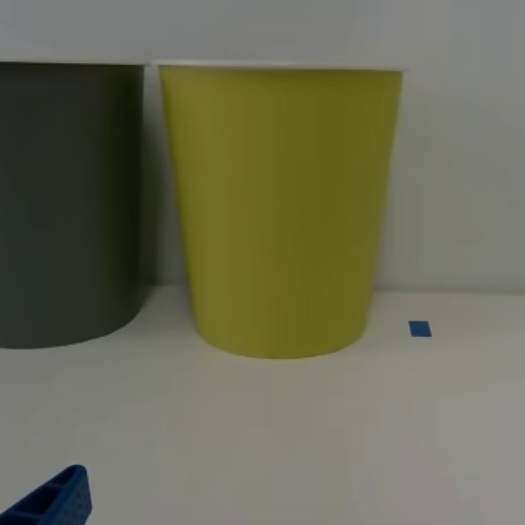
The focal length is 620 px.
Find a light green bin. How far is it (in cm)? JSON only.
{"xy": [279, 209], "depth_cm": 45.9}
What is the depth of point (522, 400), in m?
0.46
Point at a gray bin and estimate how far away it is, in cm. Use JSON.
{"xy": [41, 203], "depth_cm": 47.3}
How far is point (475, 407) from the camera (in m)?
0.45
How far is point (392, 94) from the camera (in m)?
0.46
